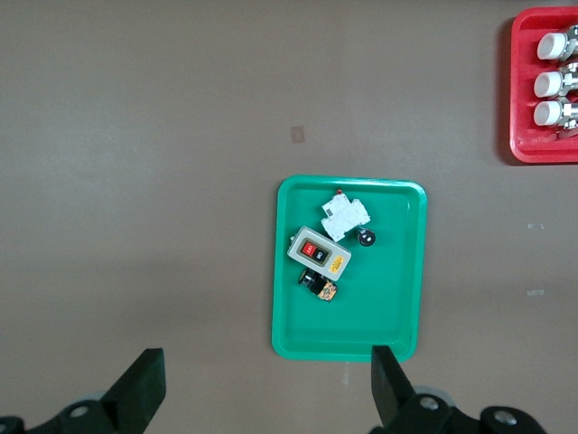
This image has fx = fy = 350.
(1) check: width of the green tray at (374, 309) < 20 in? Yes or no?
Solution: Yes
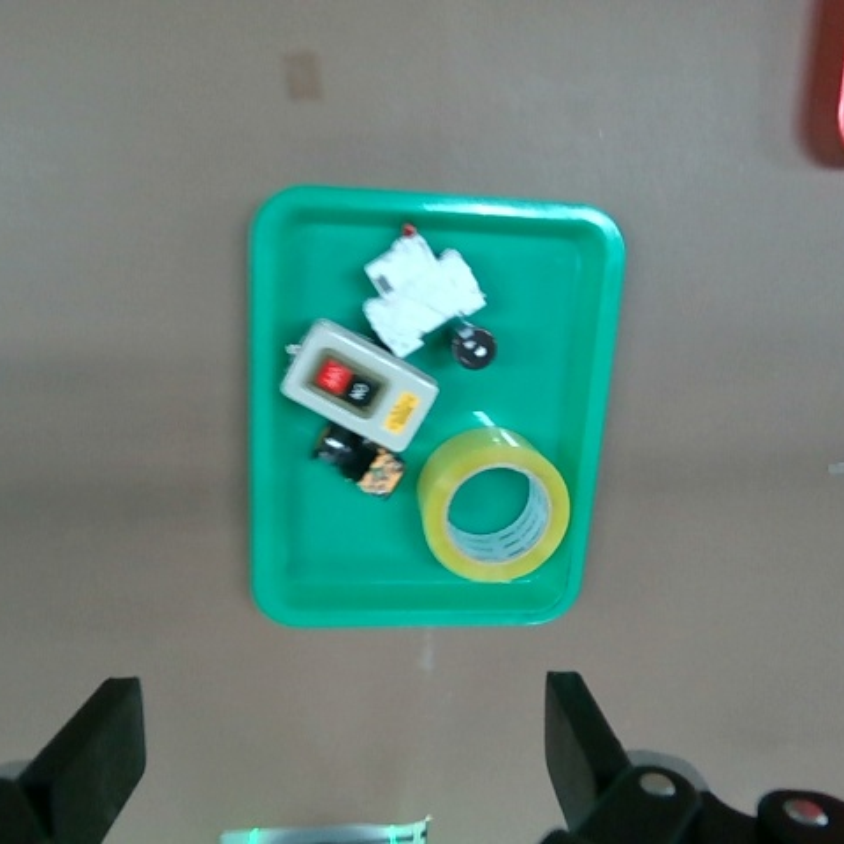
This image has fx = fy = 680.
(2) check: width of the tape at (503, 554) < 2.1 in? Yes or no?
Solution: No
